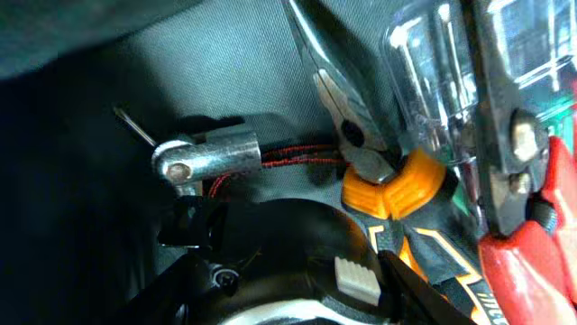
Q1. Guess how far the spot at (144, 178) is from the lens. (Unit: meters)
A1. roughly 0.111 m

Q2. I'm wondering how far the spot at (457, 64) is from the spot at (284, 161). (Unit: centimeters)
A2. roughly 6.5 cm

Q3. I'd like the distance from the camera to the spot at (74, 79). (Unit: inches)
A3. roughly 3.6 in

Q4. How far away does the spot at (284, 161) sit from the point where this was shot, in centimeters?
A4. roughly 11.4 cm

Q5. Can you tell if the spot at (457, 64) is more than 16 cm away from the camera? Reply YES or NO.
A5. NO

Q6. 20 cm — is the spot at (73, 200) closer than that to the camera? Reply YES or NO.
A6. YES

